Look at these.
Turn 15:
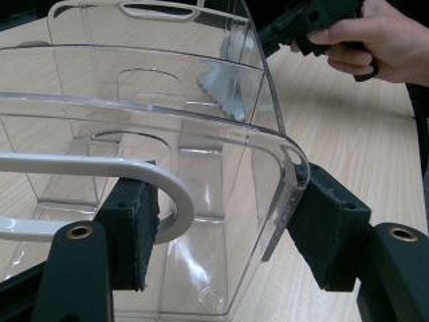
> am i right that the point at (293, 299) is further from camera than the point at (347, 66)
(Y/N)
N
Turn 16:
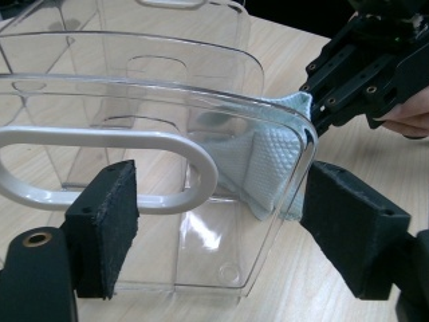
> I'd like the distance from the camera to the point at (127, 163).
3.6 inches
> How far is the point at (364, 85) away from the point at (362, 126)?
6.8 inches
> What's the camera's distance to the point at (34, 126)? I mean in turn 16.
3.8 inches
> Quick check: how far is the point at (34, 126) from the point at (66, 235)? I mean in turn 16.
2.1 inches
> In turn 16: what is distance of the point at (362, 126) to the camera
13.2 inches
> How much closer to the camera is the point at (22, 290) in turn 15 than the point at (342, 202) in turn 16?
0.9 inches
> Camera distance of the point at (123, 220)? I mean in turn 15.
2.7 inches
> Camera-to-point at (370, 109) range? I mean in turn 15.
15.0 inches
